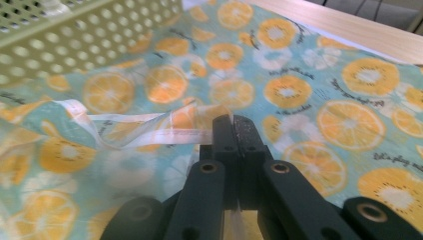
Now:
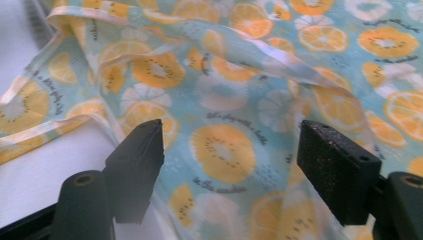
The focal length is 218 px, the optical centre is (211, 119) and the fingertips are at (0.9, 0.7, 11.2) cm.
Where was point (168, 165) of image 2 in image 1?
out of view
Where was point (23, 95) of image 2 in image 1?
out of view
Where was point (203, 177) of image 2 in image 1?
out of view
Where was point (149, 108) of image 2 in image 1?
[49, 198]
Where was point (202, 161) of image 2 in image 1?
out of view
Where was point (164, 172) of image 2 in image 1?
out of view
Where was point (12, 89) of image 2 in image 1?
out of view
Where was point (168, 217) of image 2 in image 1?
out of view
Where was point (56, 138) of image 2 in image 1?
out of view
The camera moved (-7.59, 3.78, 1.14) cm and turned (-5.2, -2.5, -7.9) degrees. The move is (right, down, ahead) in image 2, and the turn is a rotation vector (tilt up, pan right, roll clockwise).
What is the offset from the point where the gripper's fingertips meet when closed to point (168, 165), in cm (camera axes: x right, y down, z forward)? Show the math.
Same point in image 1: out of view, so can't triangulate
Estimated depth ≈ 14.0 cm
Right of the camera = (x − centre x) × depth / focal length = (168 − 211) × 14.0 / 218 = -2.8 cm
Down from the camera = (y − centre y) × depth / focal length = (165 − 119) × 14.0 / 218 = 3.0 cm
Offset = (right, down, depth) − fingertips = (-2.8, 3.0, 14.0) − (0.9, 0.7, 11.2) = (-3.7, 2.3, 2.8) cm
Would closing now pinch that exact spot? no
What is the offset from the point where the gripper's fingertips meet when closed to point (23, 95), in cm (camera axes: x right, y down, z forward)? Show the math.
Same point in image 1: out of view, so can't triangulate
Estimated depth ≈ 17.5 cm
Right of the camera ≈ -15.3 cm
Down from the camera ≈ -2.0 cm
Offset = (right, down, depth) − fingertips = (-15.3, -2.0, 17.5) − (0.9, 0.7, 11.2) = (-16.2, -2.7, 6.3) cm
Would closing now pinch that exact spot? no
